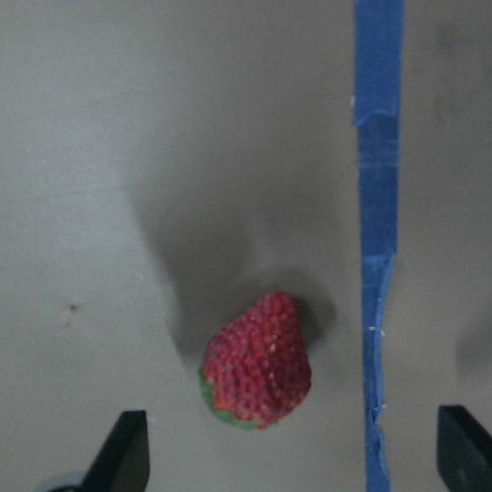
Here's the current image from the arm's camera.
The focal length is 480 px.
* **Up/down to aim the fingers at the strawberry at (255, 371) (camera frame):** up
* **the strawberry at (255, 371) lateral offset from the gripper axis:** left 11 mm
